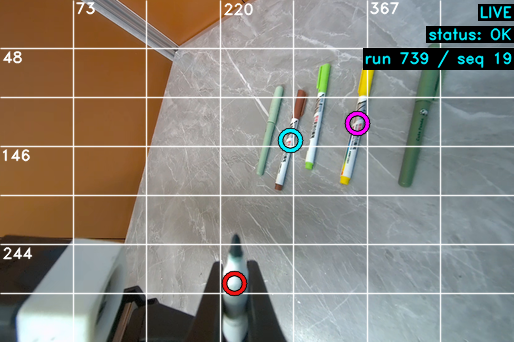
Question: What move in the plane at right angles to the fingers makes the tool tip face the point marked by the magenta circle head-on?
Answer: right: 139 mm / up: 9 mm

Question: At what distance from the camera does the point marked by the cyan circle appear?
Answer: 302 mm

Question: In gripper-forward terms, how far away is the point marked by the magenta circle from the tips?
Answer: 172 mm

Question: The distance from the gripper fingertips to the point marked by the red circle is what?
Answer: 20 mm

